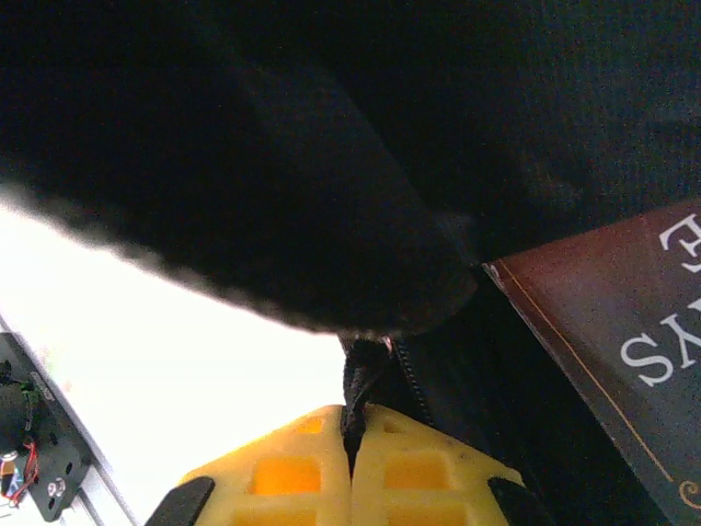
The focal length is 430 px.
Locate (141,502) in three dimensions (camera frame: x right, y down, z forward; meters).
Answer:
(-0.156, 0.175, 0.319)

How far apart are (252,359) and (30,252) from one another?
13.12 inches

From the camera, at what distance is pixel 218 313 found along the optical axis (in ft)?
1.02

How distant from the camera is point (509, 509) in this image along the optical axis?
5.6 centimetres

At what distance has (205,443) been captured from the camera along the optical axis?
0.30 meters

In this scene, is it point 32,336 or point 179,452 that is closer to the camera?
point 179,452

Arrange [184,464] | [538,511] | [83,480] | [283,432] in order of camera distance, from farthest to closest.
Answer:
[83,480] > [184,464] > [283,432] > [538,511]

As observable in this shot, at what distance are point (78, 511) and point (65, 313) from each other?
6.81 inches

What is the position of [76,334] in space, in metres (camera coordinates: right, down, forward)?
(-0.253, 0.062, 0.393)

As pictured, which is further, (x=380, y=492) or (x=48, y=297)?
(x=48, y=297)

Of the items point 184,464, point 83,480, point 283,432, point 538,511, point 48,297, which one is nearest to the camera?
point 538,511

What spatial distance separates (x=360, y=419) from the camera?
0.08m

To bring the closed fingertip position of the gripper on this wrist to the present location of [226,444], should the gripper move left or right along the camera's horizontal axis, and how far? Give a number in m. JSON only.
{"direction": "left", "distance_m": 0.085}

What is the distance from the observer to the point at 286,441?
0.07 metres

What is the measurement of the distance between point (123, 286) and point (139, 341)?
0.06m

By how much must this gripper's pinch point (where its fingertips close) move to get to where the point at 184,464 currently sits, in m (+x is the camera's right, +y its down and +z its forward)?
(-0.119, 0.105, 0.212)

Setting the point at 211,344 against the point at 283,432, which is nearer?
the point at 283,432

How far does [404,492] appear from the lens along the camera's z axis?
0.06m

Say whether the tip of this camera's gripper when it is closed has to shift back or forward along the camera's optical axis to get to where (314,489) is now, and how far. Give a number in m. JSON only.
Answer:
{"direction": "back", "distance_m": 0.023}

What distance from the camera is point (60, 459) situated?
0.36 metres

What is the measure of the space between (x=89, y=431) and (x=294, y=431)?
36.9cm

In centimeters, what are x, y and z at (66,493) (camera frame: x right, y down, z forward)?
(-23.4, 18.6, 35.1)

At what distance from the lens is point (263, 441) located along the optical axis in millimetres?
75

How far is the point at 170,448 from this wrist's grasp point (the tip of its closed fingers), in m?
0.28

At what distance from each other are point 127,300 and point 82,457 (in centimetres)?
13.2

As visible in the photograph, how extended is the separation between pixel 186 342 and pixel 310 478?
278 mm

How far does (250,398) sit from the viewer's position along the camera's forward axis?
0.29 meters
